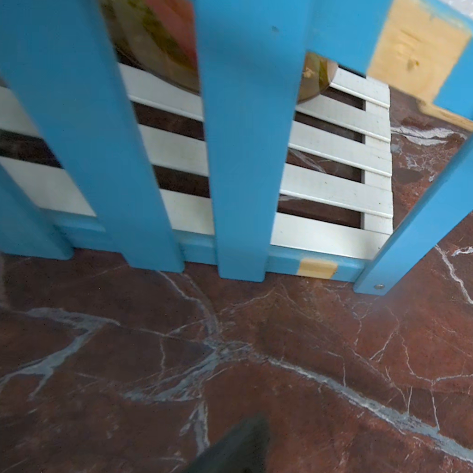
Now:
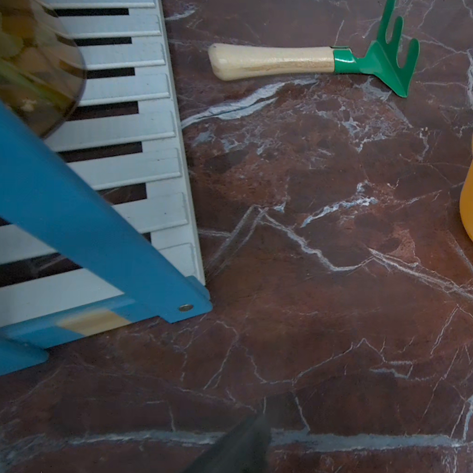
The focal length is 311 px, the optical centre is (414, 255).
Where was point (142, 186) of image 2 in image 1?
[361, 171]
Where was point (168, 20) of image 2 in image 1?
hidden
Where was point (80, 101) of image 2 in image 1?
[331, 83]
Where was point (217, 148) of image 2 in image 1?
[402, 162]
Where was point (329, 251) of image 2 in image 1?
[468, 285]
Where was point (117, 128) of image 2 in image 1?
[351, 116]
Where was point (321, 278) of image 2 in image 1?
[460, 305]
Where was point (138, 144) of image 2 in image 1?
[361, 136]
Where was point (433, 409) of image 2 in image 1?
out of view
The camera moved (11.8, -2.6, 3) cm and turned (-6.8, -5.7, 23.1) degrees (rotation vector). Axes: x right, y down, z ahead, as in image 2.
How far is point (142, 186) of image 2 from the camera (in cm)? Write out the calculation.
Match in image 1: (361, 171)
Lens distortion: small
Corrected for the turn = (361, 171) rotated by (6.8, 5.7, -23.1) degrees = (354, 155)
Disparity in x = 354 − 142 = 212 px
Pixels from centre = 354 − 414 = -60 px
Depth = (focal length × move right − pixels from centre × move ahead) ÷ disparity = (311 × 11.8 − (-60) × 3) ÷ 212 = (3669.8 − (-180)) ÷ 212 = 3849.8 ÷ 212 = 18.2 cm
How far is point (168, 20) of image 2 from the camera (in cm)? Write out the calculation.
Match in image 1: hidden, so can't triangulate
Estimated depth ≈ 25.8 cm
